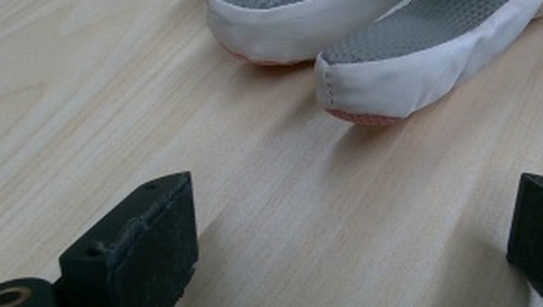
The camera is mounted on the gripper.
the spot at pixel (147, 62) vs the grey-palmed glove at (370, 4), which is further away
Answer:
spot at pixel (147, 62)
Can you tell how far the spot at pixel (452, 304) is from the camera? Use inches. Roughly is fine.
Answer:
4
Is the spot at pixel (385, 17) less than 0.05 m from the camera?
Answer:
Nope
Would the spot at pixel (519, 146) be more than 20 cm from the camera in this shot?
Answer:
Nope
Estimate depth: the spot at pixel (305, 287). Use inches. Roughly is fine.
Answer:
4
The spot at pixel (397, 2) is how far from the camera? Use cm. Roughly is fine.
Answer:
12
